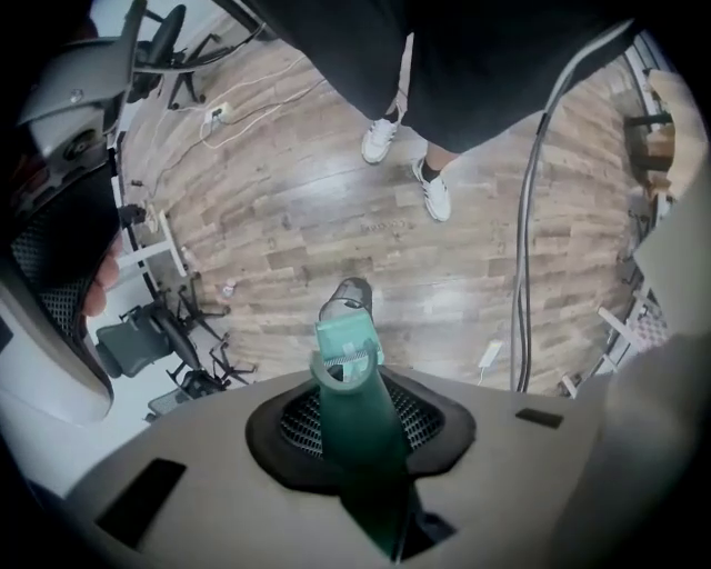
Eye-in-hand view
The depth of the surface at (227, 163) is 0.699 meters.
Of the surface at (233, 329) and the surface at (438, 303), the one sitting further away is the surface at (233, 329).
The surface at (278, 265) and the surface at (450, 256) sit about 0.939 meters from each other.
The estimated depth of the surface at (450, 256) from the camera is 0.760 meters.
